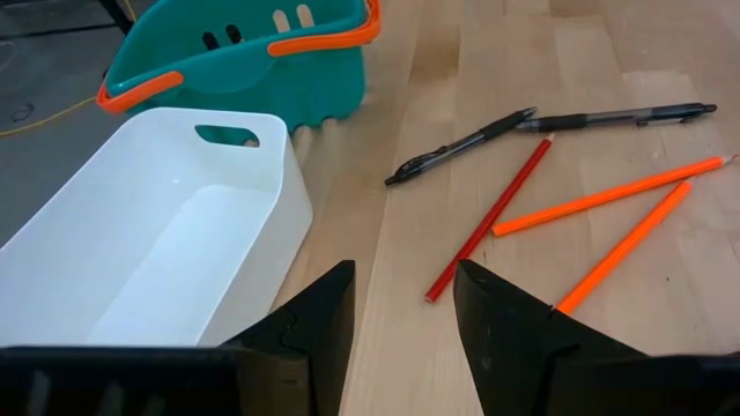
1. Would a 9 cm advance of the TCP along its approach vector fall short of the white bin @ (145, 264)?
Yes
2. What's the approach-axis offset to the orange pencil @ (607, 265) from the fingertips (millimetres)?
105 mm
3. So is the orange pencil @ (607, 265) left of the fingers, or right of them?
Right
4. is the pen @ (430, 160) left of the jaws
No
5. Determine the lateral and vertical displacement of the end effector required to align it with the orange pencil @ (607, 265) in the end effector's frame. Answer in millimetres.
Right 132 mm, then down 52 mm
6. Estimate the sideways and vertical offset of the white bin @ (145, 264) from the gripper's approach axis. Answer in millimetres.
Left 188 mm, then down 82 mm
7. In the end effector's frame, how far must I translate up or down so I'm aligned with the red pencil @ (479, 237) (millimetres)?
Down 47 mm
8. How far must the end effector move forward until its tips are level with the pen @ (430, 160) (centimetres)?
19.9 cm
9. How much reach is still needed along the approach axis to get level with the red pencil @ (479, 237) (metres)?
0.135 m
